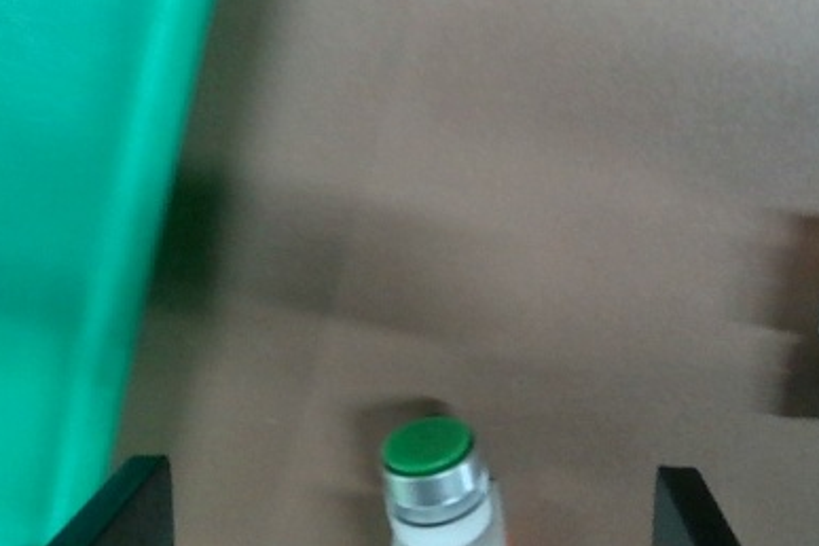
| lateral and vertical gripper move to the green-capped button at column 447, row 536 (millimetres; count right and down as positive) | [5, 29] |
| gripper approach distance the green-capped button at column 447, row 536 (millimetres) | 47 |
